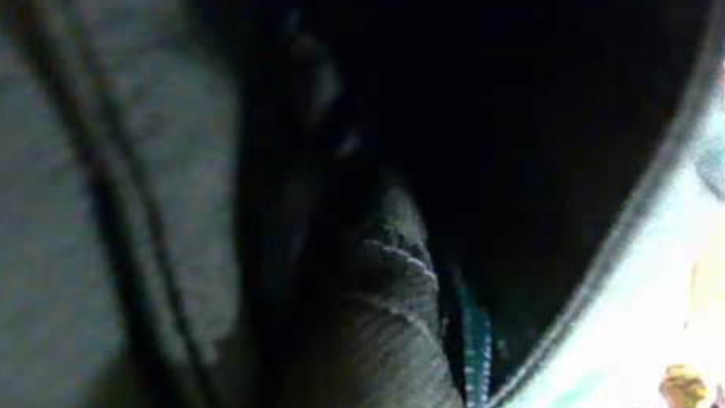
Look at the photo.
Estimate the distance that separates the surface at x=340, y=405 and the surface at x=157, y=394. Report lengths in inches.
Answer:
1.2
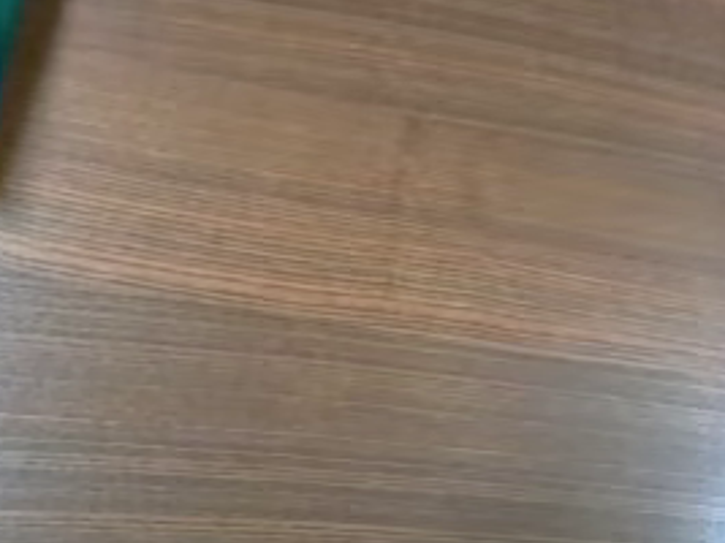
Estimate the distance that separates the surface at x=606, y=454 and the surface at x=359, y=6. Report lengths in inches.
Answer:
9.2
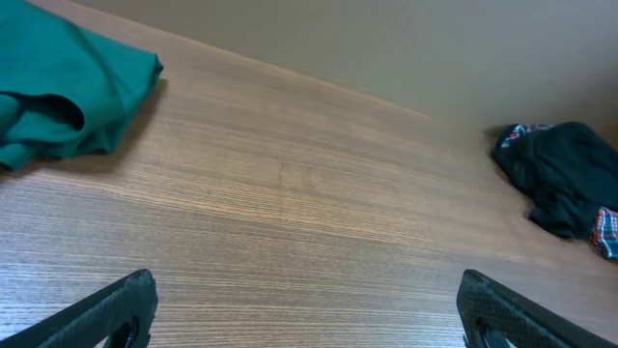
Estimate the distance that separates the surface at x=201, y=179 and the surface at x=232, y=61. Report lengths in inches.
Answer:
11.7
